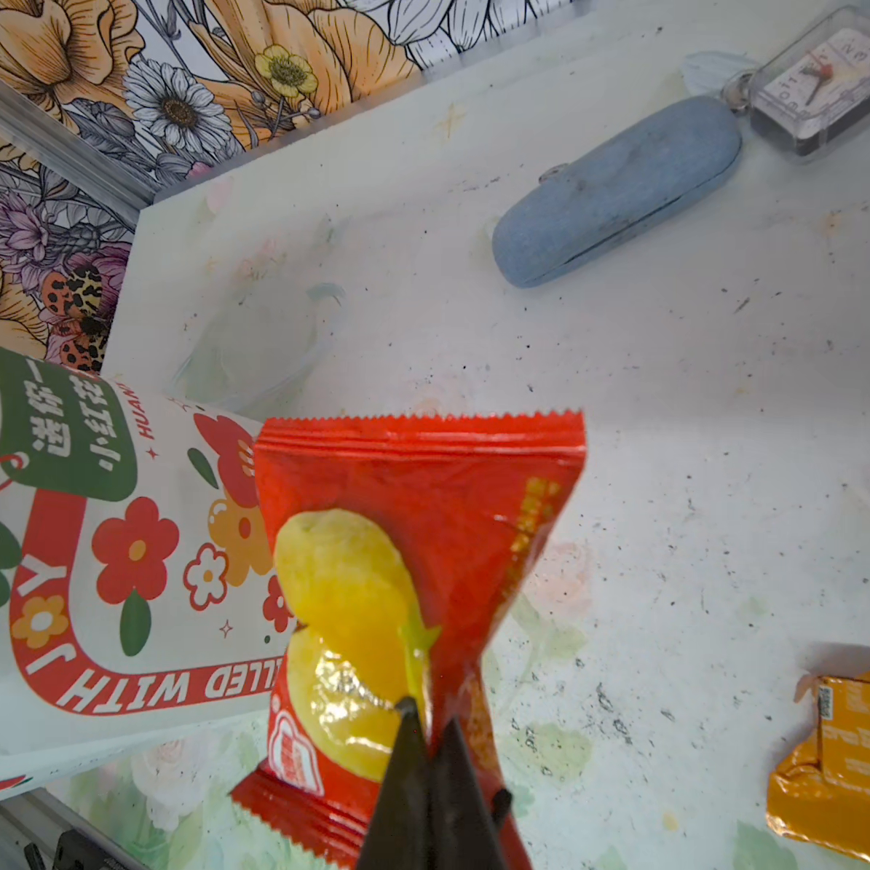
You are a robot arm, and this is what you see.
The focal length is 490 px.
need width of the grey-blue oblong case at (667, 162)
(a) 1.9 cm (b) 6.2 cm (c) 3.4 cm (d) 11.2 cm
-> b
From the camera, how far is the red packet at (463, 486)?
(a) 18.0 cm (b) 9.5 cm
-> b
